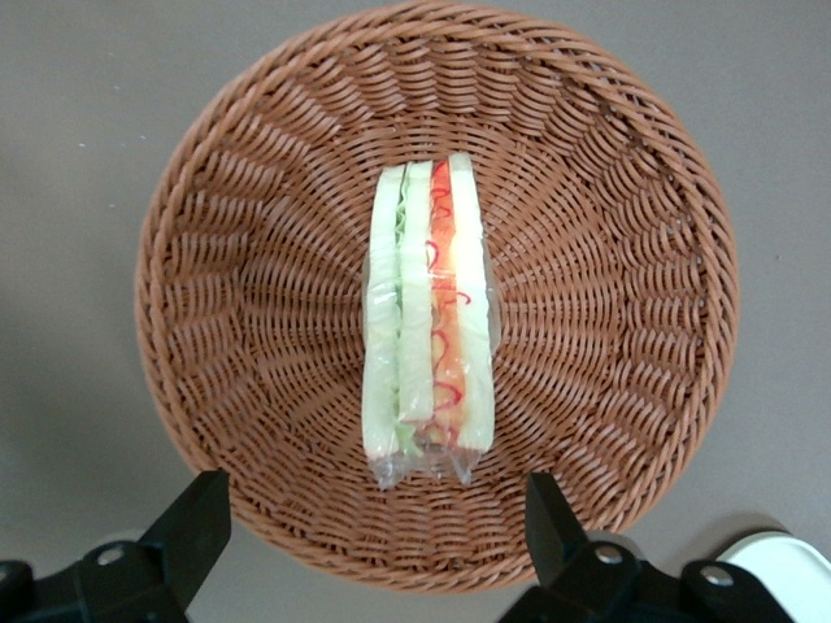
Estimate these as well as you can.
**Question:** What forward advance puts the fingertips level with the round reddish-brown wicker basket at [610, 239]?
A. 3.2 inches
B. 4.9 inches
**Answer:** B.

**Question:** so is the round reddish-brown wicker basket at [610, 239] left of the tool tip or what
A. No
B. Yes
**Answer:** A.

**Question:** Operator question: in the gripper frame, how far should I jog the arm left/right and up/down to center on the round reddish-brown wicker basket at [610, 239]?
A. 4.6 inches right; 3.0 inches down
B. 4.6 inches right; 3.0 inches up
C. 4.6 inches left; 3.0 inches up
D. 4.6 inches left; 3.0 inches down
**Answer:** B.

